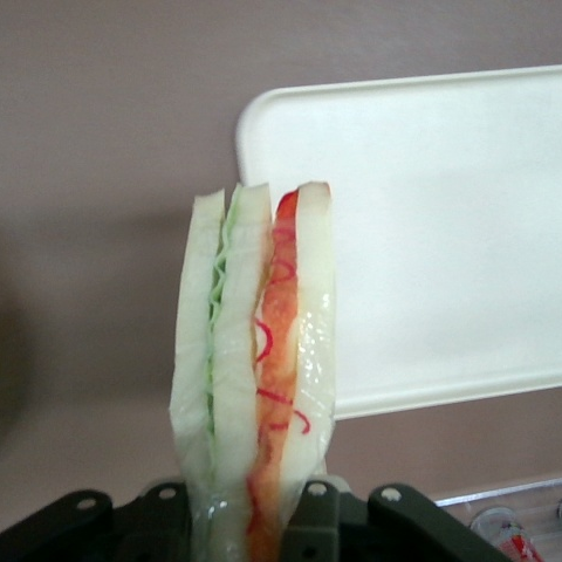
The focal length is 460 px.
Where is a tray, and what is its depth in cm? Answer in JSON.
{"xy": [464, 233], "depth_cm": 36.1}
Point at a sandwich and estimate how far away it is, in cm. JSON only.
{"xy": [254, 375], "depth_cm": 12.2}
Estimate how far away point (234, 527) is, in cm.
10.8
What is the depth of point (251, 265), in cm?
13.9
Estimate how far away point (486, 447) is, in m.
0.433
